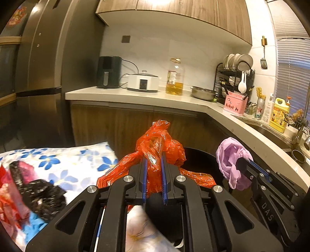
Tell me if the crumpled red plastic bag at pixel [155, 153] is beyond 46 millimetres from the camera. Format: JSON
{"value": true}
Tell me if the spot at pixel [229, 117] is beyond 400 millimetres from the camera. Format: JSON
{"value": true}
Tell me if the floral cloth at pixel [63, 164] is beyond 500 millimetres from the camera. Format: JSON
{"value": false}
Tell me if the spot at pixel [171, 175] is beyond 200 millimetres from the camera. Format: JSON
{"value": false}
